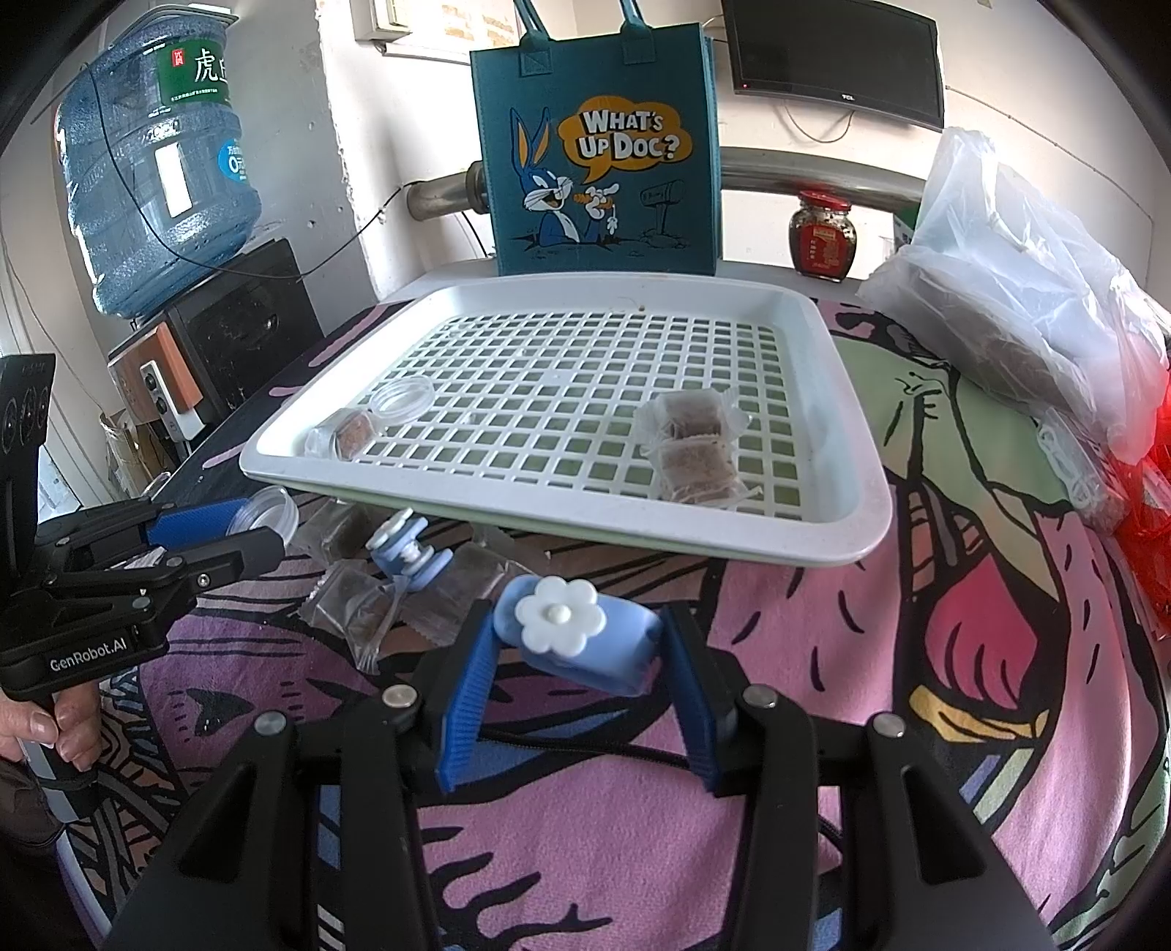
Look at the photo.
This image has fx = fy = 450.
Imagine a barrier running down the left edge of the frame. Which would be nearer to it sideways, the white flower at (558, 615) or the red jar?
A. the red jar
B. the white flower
B.

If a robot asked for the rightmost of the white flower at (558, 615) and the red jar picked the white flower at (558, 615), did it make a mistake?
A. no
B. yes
B.

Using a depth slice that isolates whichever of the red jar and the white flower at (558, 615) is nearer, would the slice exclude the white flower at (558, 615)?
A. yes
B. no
B.

